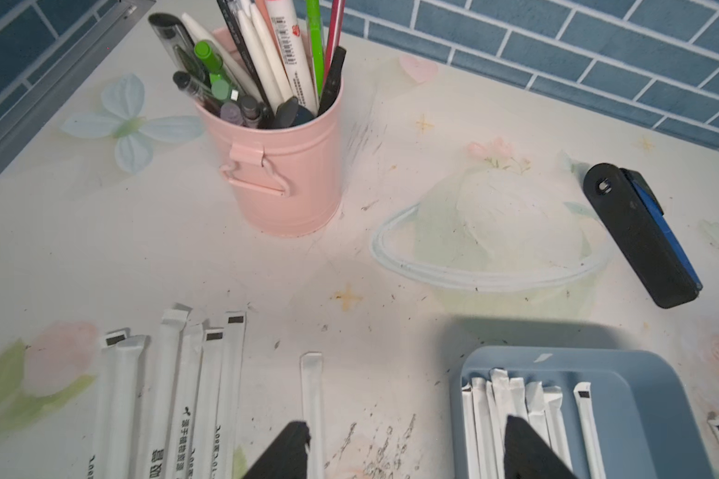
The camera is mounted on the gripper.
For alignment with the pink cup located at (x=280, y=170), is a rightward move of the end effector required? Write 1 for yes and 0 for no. 0
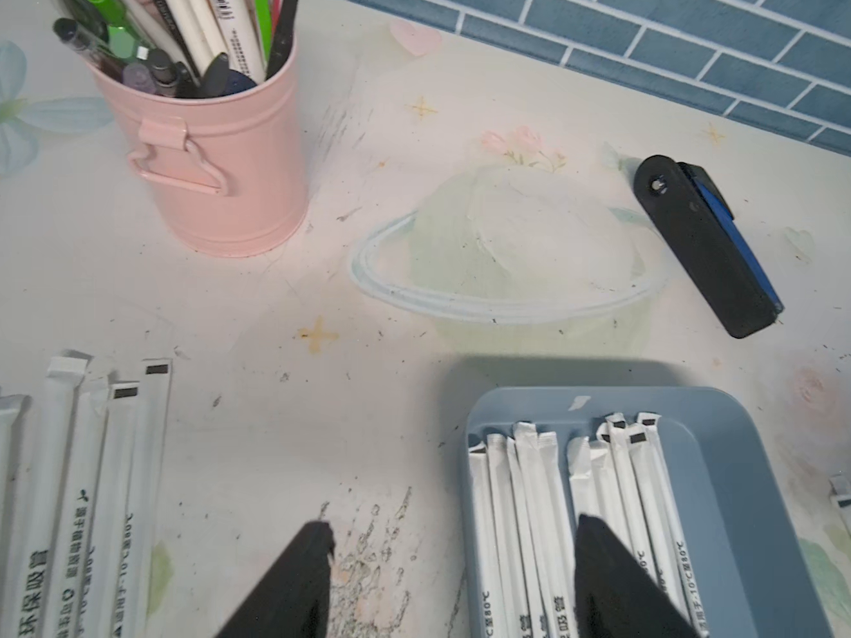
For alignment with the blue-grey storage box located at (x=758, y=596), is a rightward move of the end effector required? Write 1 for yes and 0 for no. 1
